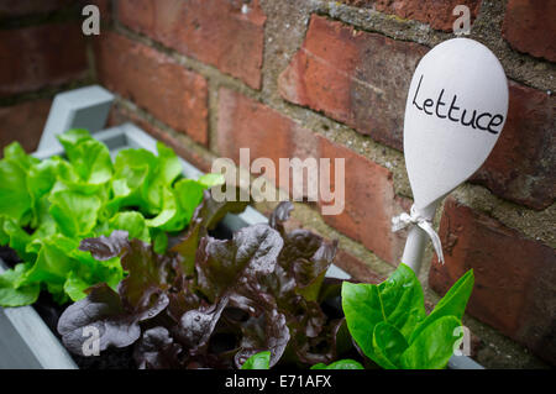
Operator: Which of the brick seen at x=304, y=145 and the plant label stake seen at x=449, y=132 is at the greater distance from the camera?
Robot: the brick
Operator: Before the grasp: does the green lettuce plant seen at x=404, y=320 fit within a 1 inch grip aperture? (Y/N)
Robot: N
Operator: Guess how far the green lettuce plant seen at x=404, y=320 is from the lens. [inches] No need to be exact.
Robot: 17 inches
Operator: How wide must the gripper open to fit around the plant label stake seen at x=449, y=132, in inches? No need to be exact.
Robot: 2 inches
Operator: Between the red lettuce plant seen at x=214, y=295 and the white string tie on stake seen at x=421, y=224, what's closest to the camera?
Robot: the white string tie on stake
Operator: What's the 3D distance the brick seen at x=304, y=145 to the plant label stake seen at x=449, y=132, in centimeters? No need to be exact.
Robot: 20 centimeters
